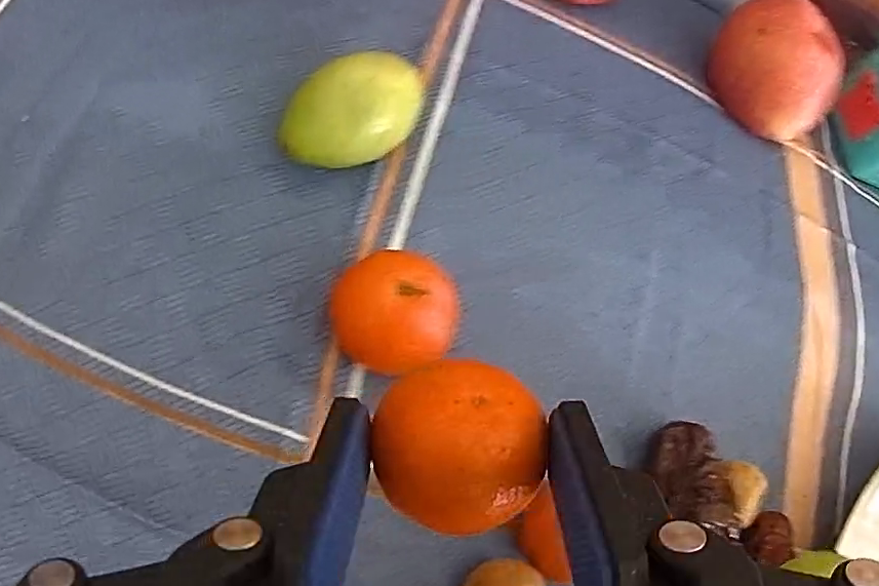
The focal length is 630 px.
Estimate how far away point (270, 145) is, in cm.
22.7
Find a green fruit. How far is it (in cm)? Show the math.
Location: (357, 104)
Edges: (286, 109), (421, 109)
Span in pixels = 421 - 286 = 135 px
True span: about 4.8 cm
Distance from the camera = focal length * true span / span in pixels = 630 * 4.8 / 135 = 22.4 cm
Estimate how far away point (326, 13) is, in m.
0.26
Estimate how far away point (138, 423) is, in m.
0.17
